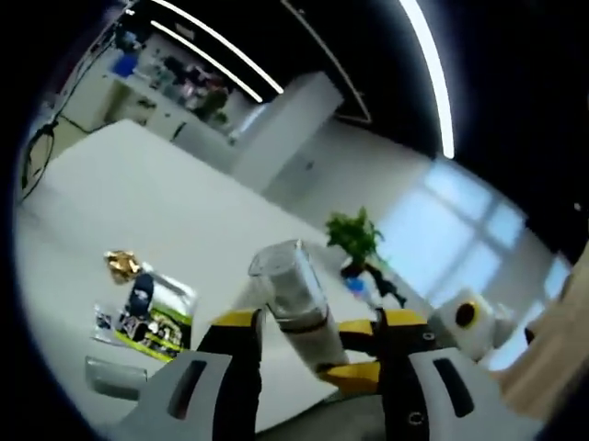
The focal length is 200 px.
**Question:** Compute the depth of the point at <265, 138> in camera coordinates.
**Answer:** 254.1cm

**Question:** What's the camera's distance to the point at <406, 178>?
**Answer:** 243.0cm

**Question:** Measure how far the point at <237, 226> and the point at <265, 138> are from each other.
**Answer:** 229.5cm

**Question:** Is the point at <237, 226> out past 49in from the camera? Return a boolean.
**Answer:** false

